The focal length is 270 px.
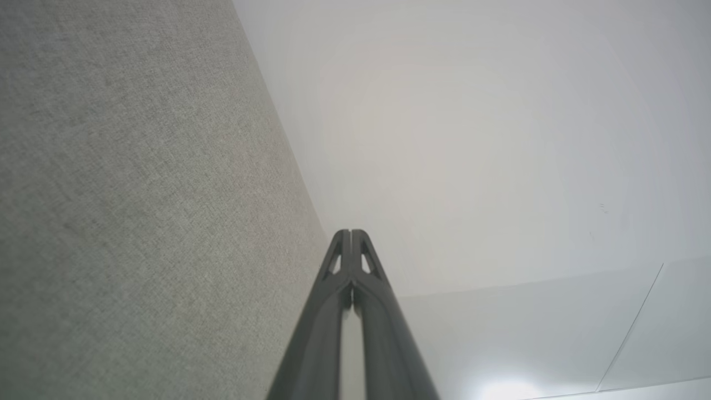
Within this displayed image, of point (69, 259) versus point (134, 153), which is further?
point (134, 153)

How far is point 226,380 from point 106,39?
9.09 inches

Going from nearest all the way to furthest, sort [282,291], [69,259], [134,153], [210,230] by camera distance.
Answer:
[69,259]
[134,153]
[210,230]
[282,291]

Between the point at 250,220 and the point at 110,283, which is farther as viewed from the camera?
the point at 250,220

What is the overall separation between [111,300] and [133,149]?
0.269 ft

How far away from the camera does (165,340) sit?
0.499 ft

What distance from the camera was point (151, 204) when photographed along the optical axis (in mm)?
159

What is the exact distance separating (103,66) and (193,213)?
0.323 ft

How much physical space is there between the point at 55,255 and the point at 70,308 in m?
0.025

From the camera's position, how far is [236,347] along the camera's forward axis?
0.204 metres

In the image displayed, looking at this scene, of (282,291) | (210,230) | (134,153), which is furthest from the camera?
(282,291)

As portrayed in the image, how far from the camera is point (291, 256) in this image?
1.027 ft

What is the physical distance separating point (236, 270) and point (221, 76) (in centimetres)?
18.0

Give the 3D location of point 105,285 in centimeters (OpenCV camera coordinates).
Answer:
(-12.2, 4.5, 12.8)

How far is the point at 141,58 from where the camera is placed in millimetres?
169

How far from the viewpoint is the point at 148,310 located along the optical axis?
14.7 centimetres

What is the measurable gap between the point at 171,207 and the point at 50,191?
0.204 feet

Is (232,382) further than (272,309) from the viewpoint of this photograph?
No

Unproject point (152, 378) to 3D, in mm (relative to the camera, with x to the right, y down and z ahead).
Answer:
(-109, 101, 141)

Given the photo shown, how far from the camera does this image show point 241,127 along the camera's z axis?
270mm

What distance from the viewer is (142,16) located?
0.576 feet

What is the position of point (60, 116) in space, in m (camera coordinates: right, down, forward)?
(-0.137, -0.035, 0.120)

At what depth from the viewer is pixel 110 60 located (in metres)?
0.148
